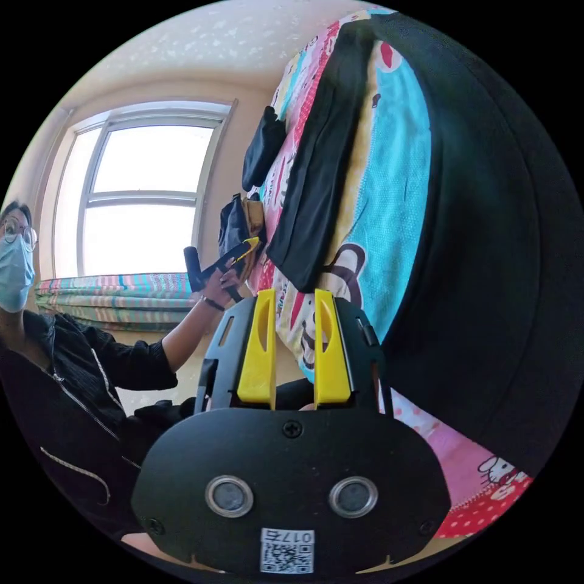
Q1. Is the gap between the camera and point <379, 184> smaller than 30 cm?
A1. Yes.

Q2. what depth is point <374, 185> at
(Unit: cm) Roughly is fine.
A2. 18 cm.

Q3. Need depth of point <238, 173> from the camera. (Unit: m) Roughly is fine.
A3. 1.24 m.

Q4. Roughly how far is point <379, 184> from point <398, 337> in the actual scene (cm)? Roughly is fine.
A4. 19 cm.

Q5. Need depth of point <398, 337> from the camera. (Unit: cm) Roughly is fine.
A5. 15 cm.

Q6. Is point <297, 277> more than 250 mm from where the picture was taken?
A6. Yes.

